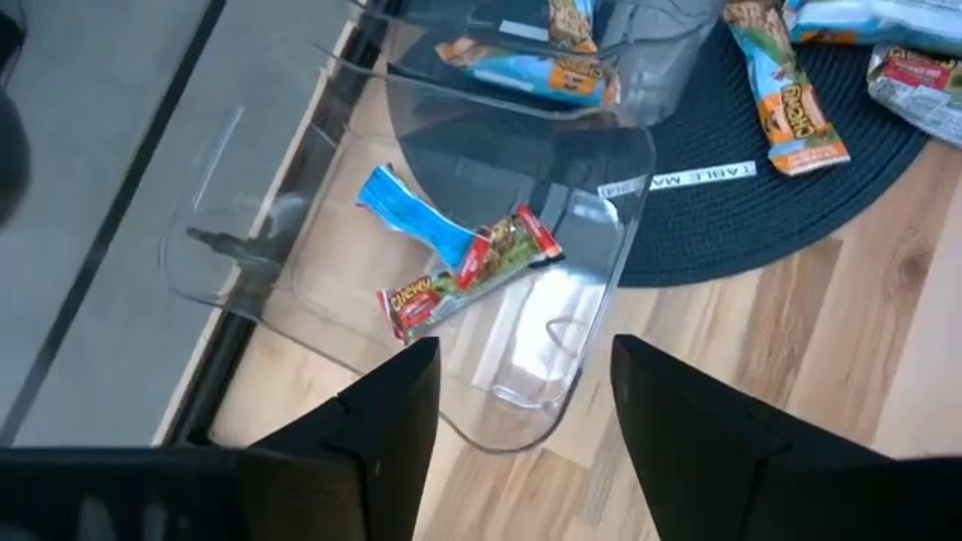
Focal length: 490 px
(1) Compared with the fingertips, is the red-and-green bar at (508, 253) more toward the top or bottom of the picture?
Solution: Top.
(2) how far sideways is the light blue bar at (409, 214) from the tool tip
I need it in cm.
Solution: Left 6.1 cm.
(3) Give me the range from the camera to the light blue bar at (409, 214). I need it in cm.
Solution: 32.7 cm.
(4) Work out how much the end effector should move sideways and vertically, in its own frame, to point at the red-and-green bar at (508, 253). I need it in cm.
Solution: Right 0.5 cm and down 3.7 cm.
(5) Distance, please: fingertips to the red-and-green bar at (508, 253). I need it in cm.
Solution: 20.4 cm.
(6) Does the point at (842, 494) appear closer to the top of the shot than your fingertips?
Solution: No.
